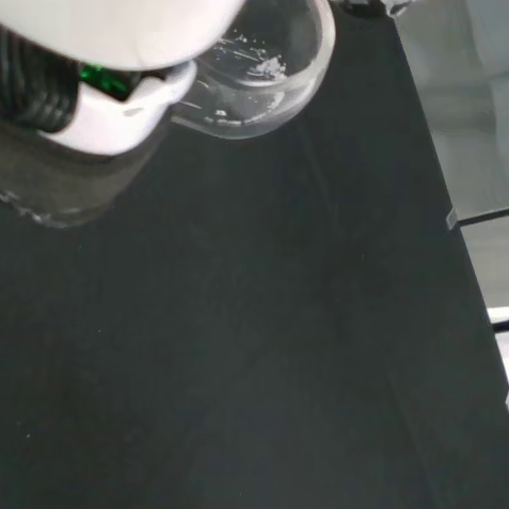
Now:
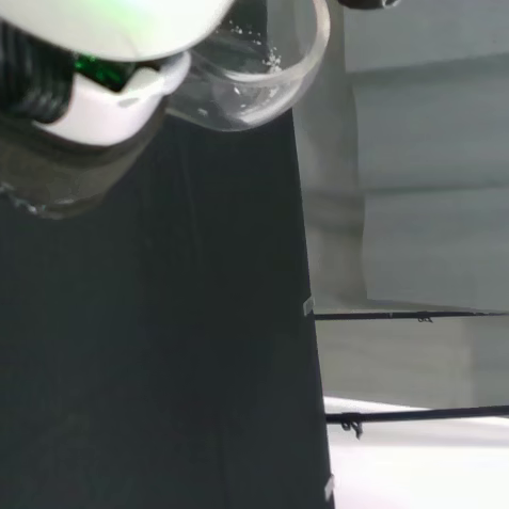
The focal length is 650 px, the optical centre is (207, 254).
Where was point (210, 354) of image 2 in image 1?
[358, 293]
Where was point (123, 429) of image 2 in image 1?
[287, 384]
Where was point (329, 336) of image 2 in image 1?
[479, 241]
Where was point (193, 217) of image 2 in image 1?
[310, 157]
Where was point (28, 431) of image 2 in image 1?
[198, 405]
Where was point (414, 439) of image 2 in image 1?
out of view
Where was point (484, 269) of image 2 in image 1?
out of view
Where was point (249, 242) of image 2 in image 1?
[374, 168]
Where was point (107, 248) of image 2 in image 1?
[231, 212]
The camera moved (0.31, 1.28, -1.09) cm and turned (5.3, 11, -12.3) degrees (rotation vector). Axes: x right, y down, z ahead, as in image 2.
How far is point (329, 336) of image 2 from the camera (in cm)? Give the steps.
In image 1: (479, 241)
Lens distortion: small
With the camera's turn undone = (479, 241) rotated by (-5.3, -11, 12.3) degrees = (334, 342)
Parallax in y = 342 - 336 = 6 px, too small to triangulate
Estimated depth ≈ 220.5 cm
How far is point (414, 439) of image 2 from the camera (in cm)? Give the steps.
In image 1: out of view, so can't triangulate
Estimated depth ≈ 117.6 cm
